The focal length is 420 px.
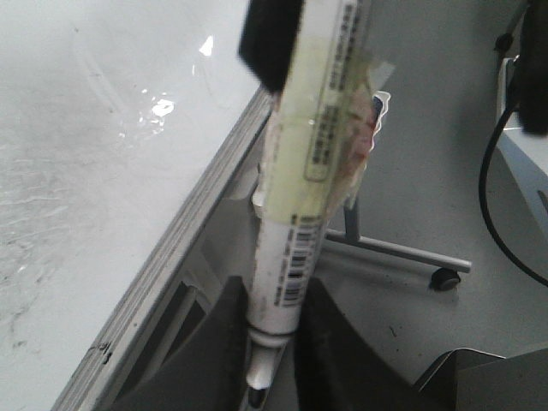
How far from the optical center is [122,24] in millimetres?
285

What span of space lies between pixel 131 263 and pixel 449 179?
1317 millimetres

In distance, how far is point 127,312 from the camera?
0.24m

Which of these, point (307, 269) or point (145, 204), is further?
point (145, 204)

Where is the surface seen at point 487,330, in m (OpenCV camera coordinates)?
(0.528, 0.351, 1.057)

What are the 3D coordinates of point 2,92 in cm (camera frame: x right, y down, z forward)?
(-14.7, -5.2, 23.0)

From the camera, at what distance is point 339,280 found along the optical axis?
1208 millimetres

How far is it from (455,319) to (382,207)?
40.2 cm

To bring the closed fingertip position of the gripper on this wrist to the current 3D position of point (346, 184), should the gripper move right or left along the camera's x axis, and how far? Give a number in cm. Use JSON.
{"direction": "right", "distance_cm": 1.9}

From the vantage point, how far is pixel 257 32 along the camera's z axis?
9.2 cm

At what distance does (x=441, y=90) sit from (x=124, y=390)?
1.66 m

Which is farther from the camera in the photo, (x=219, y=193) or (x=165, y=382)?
(x=219, y=193)

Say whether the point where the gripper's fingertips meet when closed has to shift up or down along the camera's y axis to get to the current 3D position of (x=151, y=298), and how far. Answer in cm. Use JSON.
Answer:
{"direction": "down", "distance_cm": 3.1}

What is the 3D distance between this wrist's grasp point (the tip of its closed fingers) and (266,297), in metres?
0.02

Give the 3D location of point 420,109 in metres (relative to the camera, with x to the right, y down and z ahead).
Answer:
(0.555, -0.301, 1.610)

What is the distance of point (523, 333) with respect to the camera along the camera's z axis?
1.04m

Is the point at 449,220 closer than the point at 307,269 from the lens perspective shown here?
No

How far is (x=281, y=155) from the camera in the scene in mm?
91

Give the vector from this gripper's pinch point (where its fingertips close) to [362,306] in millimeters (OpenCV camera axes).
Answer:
(239, 288, 1031)

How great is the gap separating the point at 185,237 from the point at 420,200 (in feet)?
3.94

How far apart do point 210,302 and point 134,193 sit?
0.18 m

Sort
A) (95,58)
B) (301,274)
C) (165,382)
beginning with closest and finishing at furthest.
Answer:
(165,382) → (301,274) → (95,58)

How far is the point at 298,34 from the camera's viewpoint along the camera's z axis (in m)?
0.09

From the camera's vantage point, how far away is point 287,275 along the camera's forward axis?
0.10 meters

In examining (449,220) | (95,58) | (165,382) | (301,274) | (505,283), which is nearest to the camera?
(165,382)

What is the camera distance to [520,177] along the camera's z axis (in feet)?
1.40

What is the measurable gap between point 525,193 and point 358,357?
0.43 meters
